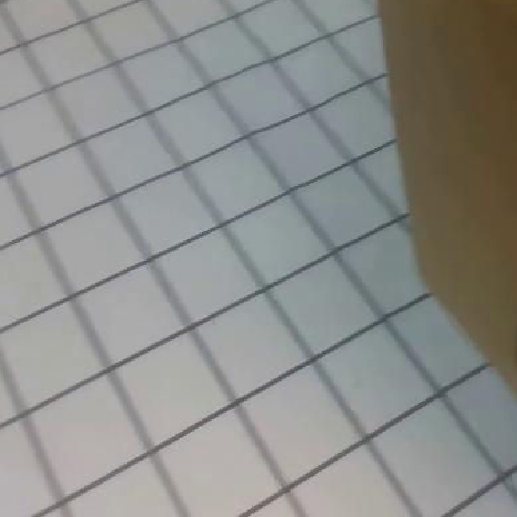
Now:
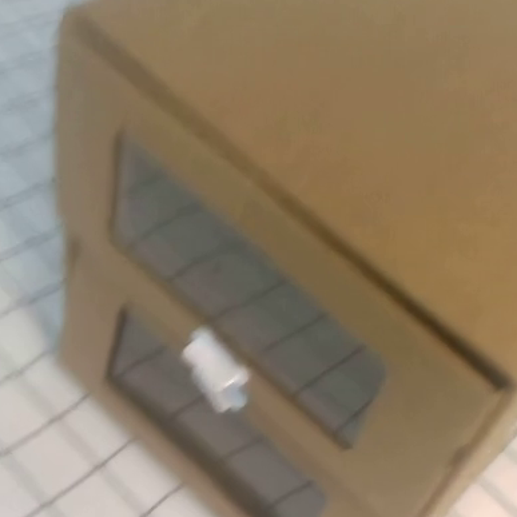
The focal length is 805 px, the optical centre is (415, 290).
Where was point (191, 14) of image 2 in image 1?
out of view
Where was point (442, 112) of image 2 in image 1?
out of view
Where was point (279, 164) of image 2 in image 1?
out of view
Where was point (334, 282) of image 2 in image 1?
out of view
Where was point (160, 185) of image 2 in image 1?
out of view
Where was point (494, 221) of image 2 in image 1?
out of view
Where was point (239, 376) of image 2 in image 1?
out of view
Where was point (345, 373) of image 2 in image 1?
out of view
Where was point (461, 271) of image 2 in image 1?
out of view
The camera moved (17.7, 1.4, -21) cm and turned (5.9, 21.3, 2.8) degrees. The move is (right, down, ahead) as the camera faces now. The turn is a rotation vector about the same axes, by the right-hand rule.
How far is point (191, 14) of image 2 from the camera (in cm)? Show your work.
Same point in image 1: out of view, so can't triangulate
Depth by eye ≈ 41.0 cm
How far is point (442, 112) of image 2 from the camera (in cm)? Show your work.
Same point in image 1: out of view, so can't triangulate
Depth by eye ≈ 42.3 cm
